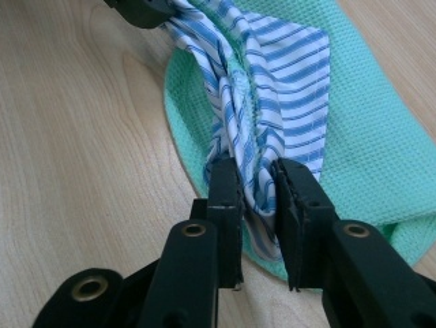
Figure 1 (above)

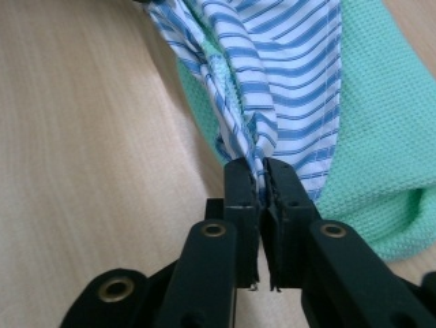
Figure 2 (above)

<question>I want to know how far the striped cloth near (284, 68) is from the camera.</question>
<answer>5.6 inches</answer>
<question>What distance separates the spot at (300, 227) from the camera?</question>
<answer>2.9 inches</answer>
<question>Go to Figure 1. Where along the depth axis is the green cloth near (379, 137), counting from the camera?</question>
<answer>5.7 inches</answer>
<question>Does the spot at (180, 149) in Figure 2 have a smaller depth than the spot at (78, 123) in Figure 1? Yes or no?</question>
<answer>Yes</answer>
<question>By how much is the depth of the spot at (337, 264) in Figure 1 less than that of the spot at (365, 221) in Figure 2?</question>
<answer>2.6 inches</answer>
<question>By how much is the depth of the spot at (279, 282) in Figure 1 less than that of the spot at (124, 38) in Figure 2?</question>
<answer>0.9 inches</answer>
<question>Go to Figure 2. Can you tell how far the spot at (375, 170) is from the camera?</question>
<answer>5.1 inches</answer>
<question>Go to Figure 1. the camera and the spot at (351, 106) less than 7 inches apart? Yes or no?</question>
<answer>Yes</answer>
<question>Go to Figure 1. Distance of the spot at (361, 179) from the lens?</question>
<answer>5.5 inches</answer>
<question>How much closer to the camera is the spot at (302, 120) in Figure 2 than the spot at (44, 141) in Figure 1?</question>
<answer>0.8 inches</answer>
